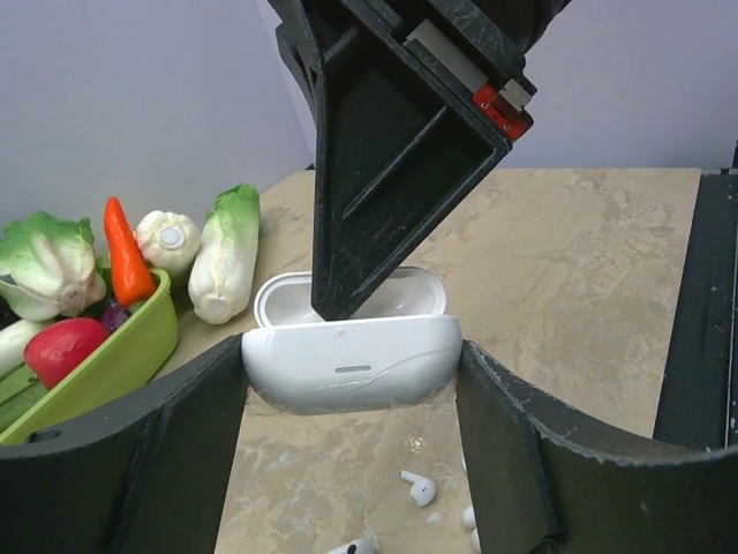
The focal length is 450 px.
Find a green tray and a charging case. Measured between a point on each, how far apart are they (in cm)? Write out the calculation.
Green tray: pixel (132, 357), depth ≈ 44.7 cm
Charging case: pixel (390, 357), depth ≈ 12.7 cm
Offset across the image ≈ 25.5 cm
Depth offset = 44.7 - 12.7 = 32.0 cm
Straight-line distance = √(offset across the image² + depth offset²) = √(25.5² + 32.0²) = 40.9 cm
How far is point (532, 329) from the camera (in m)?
0.401
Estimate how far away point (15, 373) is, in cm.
45.4
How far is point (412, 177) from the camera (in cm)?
15.2
